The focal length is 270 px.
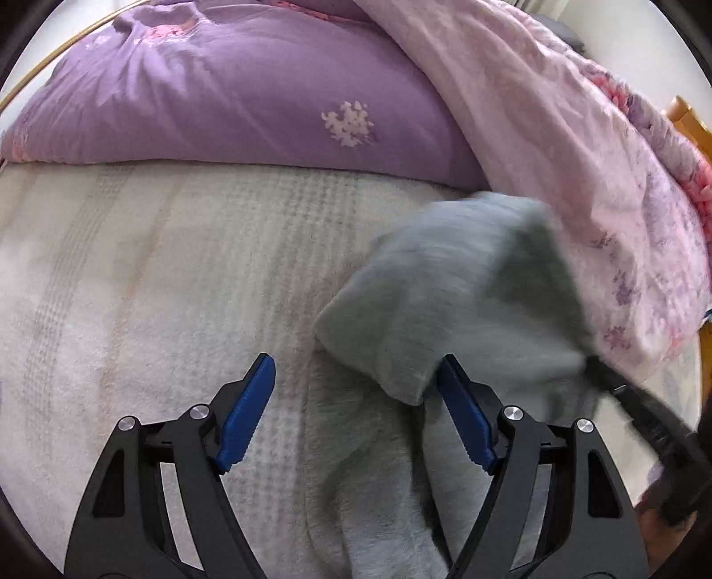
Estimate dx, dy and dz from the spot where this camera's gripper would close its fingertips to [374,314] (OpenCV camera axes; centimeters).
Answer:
(0.7, -2.4, -2.0)

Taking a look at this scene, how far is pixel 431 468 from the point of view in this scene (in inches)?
4.72

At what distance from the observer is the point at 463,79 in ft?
0.456

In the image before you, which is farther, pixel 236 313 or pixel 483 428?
pixel 236 313

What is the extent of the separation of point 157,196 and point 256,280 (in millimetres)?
116

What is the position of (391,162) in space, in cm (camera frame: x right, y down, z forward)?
(2.5, -9.1, 18.3)

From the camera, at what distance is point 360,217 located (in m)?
0.187

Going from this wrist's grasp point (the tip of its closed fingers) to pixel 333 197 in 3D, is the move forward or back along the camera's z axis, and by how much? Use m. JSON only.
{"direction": "forward", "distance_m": 0.059}

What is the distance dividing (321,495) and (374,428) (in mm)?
50

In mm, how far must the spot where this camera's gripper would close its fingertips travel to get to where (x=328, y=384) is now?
27

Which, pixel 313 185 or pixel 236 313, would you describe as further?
pixel 313 185

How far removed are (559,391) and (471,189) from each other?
0.175 metres

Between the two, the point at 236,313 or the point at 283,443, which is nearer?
the point at 283,443

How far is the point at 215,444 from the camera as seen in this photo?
61 millimetres

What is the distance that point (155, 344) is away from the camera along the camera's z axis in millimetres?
128

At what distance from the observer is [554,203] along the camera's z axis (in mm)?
152

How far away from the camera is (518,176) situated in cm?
15.6

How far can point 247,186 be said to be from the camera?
0.180m

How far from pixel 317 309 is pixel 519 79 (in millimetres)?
210

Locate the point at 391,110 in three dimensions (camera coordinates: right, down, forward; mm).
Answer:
(23, -120, 156)

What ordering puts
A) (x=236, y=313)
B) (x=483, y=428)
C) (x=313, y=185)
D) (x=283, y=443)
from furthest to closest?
1. (x=313, y=185)
2. (x=236, y=313)
3. (x=283, y=443)
4. (x=483, y=428)

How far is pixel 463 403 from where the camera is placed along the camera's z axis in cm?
8.5

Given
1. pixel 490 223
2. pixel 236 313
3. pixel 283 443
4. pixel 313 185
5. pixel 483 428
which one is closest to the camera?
pixel 483 428

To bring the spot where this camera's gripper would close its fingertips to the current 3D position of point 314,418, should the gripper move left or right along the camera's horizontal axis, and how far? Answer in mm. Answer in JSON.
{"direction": "left", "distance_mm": 23}

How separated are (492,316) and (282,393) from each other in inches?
5.00

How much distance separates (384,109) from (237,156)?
0.356 ft

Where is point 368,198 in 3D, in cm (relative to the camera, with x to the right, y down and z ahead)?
(0.8, -6.5, 19.5)
